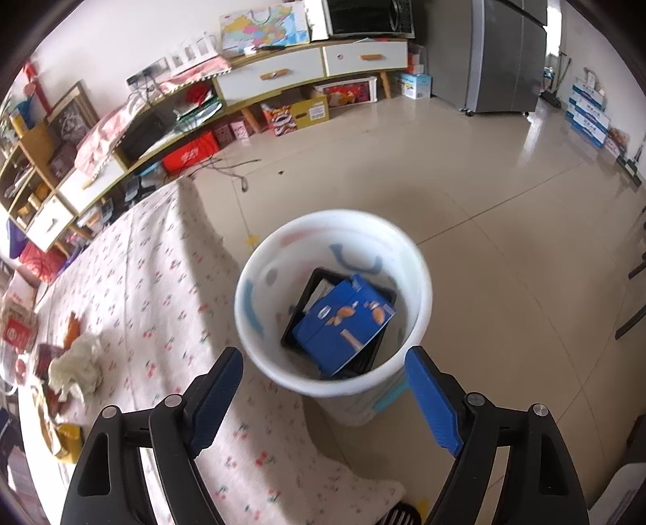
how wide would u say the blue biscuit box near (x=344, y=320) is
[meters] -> Probably around 0.103 m.
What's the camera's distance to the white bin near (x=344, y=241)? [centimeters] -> The camera is 29.8 cm from the white bin near (x=344, y=241).
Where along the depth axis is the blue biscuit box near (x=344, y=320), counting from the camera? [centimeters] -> Roughly 27.1 cm.
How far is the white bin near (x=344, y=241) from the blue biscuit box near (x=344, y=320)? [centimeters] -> About 9.4 cm.
